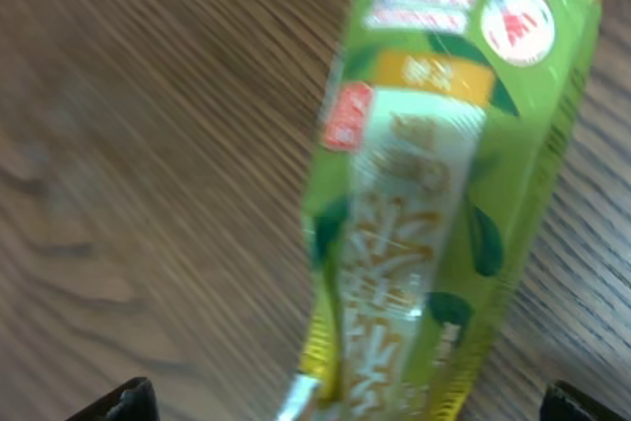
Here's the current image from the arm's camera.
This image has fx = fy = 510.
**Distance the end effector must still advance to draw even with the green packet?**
0.036 m

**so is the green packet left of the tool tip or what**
nope

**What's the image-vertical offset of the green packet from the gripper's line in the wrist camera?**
up by 0.055 m

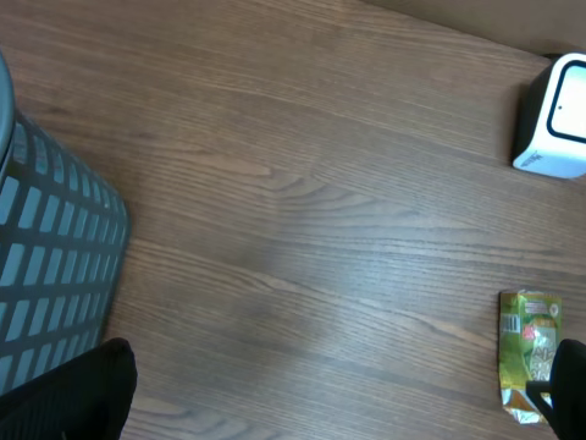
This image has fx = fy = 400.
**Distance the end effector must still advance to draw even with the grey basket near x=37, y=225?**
0.155 m

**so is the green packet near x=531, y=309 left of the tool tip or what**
nope

